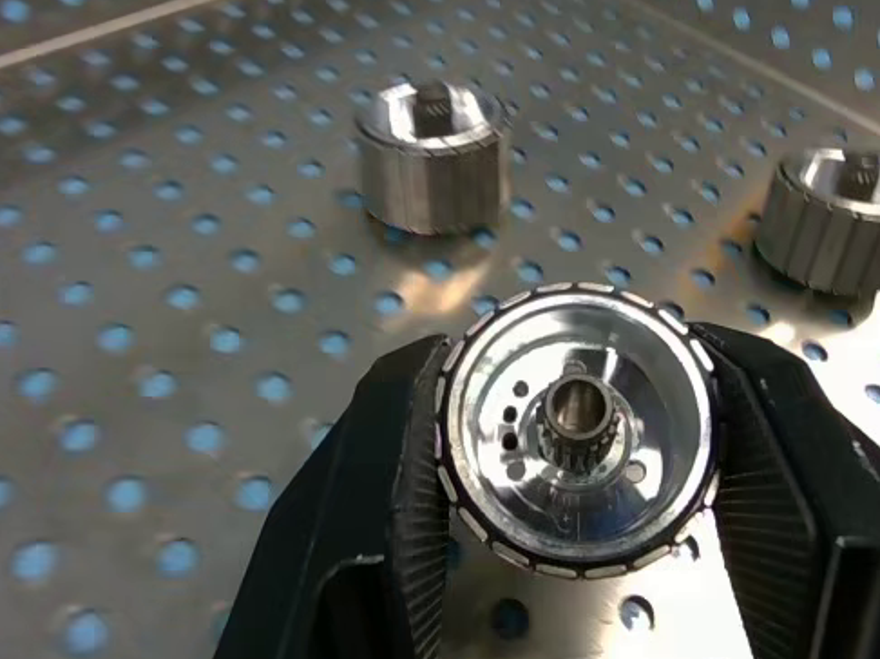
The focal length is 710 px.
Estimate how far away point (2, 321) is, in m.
0.146
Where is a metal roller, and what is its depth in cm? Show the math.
Position in the image: (848, 216)
Opposite edges: (821, 291), (867, 152)
Span in the image = √((867 − 821)² + (291 − 152)²) = 146 px
True span ≈ 3.6 cm
Depth = focal length × true span ÷ span in the image = 710 × 3.6 ÷ 146 = 17.5 cm
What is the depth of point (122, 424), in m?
0.135
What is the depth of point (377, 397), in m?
0.089
